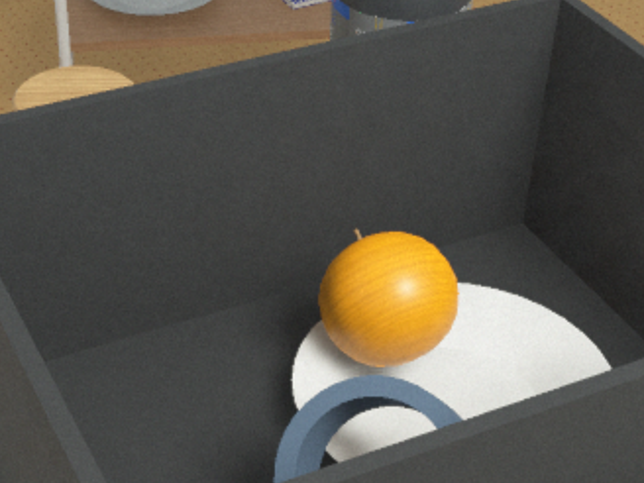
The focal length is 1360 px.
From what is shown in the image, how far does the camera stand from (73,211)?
2.434 ft

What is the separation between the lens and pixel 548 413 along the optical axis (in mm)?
541

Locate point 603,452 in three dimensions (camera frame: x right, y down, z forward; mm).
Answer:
(119, 89, 576)

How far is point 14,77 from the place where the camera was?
2843 mm

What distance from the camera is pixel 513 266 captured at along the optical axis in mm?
886

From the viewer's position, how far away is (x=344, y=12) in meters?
0.84

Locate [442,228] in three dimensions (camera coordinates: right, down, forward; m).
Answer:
(0.078, -0.008, 0.890)

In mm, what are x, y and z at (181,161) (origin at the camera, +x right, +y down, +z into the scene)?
(-79, -44, 758)

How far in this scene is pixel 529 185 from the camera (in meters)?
0.91

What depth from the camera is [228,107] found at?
0.75 meters

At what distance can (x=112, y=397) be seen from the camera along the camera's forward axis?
0.77m

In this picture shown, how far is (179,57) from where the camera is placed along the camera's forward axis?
2.93m
